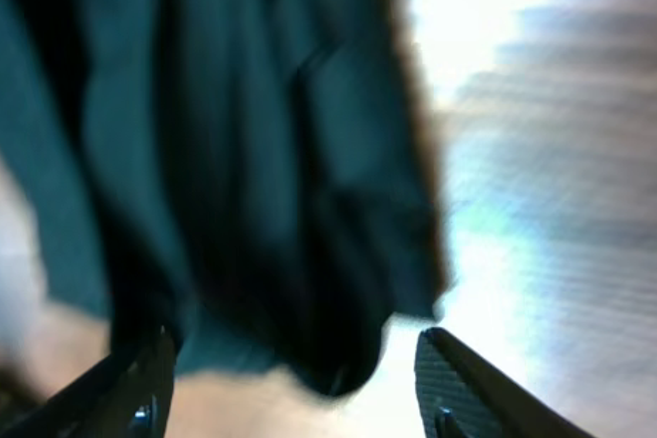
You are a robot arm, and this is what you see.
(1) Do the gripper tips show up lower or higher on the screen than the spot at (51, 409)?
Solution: The gripper tips are higher in the photo.
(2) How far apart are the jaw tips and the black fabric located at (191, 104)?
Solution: The gap is 12.0 cm.
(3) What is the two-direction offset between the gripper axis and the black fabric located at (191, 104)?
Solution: Move 4.2 cm to the left and 2.2 cm up.
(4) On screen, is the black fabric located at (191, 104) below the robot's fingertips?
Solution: No.
